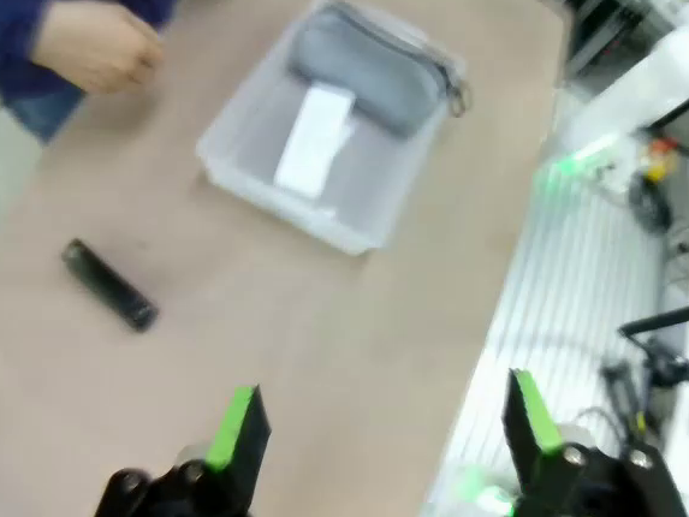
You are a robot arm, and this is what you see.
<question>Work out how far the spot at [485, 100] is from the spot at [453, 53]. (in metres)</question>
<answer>My estimate is 0.095 m.</answer>
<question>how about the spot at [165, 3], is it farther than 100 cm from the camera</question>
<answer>No</answer>
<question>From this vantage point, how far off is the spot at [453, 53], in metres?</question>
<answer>The spot at [453, 53] sits about 0.635 m away.</answer>
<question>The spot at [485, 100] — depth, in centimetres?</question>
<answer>That's 62.5 cm.</answer>
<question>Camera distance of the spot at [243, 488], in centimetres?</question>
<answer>It's 10.8 cm away.</answer>
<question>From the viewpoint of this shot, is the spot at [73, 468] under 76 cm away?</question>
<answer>Yes</answer>
